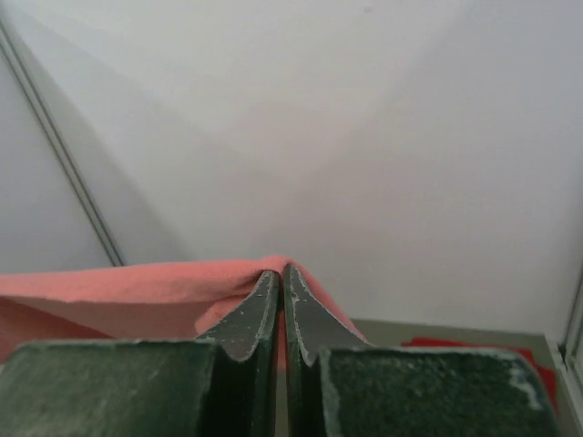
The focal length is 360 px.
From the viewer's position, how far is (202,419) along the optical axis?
0.096 ft

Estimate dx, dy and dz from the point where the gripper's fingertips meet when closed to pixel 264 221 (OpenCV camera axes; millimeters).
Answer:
(-62, -20, 724)

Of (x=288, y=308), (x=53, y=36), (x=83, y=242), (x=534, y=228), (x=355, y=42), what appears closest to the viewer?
(x=288, y=308)

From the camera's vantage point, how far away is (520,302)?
774 millimetres

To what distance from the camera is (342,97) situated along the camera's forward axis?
2.181ft

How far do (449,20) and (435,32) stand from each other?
0.024 m

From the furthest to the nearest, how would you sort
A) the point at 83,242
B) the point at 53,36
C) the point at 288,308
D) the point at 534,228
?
1. the point at 83,242
2. the point at 53,36
3. the point at 534,228
4. the point at 288,308

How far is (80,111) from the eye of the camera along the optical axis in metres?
0.867

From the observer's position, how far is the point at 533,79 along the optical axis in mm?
562

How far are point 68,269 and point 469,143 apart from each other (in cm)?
103.5

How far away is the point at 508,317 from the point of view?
802mm

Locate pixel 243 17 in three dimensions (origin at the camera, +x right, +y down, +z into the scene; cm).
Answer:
(-8.7, -36.9, 64.1)

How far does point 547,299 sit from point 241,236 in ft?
2.308

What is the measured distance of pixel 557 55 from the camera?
1.763ft

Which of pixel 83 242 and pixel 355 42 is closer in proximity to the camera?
pixel 355 42

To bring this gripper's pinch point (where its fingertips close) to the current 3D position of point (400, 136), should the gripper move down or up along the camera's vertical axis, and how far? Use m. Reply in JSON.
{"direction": "up", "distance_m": 0.181}

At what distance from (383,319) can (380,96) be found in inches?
21.88

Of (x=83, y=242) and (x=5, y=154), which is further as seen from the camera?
(x=83, y=242)

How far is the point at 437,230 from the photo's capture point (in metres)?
0.747

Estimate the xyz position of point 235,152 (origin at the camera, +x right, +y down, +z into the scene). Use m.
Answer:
(-0.125, -0.154, 0.796)

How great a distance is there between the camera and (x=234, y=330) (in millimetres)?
80

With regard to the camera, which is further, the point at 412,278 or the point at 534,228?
the point at 412,278

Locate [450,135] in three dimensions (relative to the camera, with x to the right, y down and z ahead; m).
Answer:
(0.288, -0.157, 0.643)

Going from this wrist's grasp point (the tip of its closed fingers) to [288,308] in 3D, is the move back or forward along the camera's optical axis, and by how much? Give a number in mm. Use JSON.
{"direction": "back", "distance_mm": 52}

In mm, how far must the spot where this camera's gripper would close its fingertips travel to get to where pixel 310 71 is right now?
590

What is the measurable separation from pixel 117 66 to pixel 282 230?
1.702 feet

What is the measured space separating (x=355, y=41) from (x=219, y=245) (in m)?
0.595
